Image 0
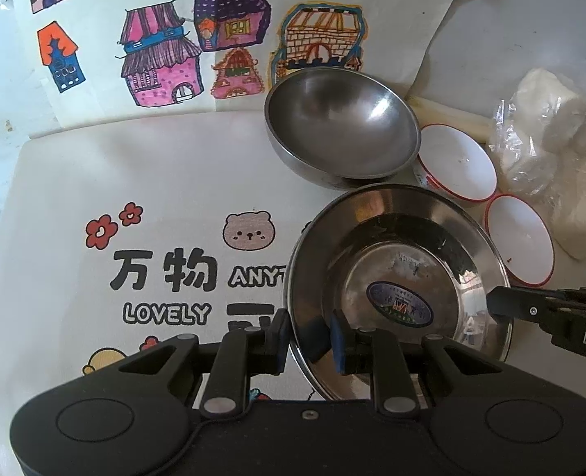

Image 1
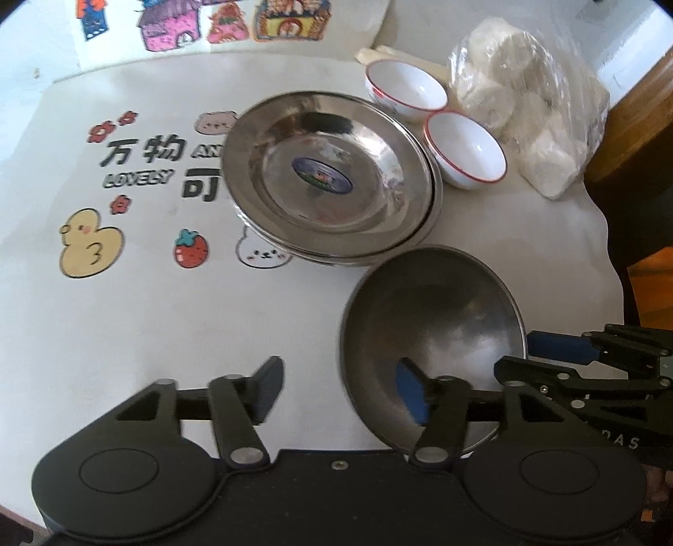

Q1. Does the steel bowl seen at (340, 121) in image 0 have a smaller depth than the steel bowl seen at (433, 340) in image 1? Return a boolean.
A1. False

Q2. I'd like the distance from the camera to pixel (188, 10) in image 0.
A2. About 18.1 cm

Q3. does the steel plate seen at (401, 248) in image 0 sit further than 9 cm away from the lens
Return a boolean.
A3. True

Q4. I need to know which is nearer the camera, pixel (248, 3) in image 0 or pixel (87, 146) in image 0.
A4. Pixel (248, 3) in image 0

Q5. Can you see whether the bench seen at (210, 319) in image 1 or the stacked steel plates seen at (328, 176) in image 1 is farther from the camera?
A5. The stacked steel plates

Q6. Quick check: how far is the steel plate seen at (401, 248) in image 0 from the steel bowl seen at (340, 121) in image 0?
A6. About 12.2 cm

